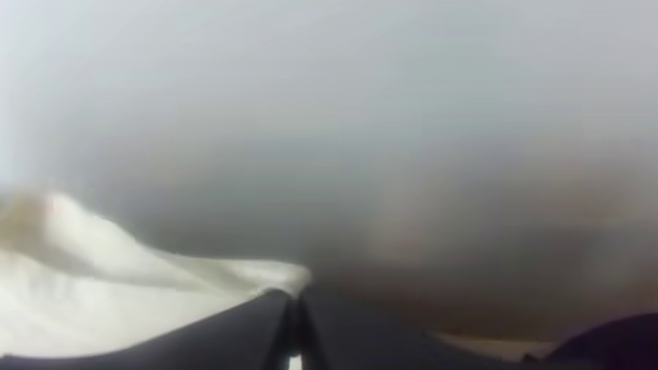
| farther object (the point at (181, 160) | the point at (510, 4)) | the point at (181, 160) |
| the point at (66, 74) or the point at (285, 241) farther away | the point at (285, 241) |
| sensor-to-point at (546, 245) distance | 40.5 centimetres |
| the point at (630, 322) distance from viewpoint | 22.6 centimetres |
